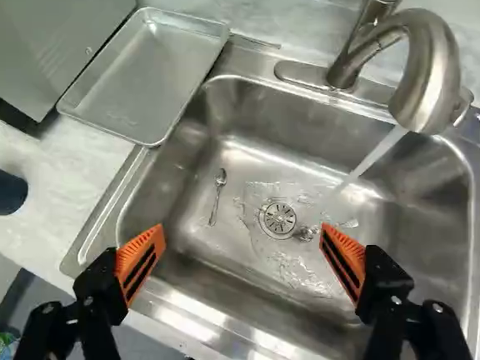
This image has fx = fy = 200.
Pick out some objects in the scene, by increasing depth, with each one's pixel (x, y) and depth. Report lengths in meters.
1. metal baking tray: [138, 87], 0.411 m
2. metal sink strainer: [277, 220], 0.533 m
3. metal spoon: [220, 179], 0.559 m

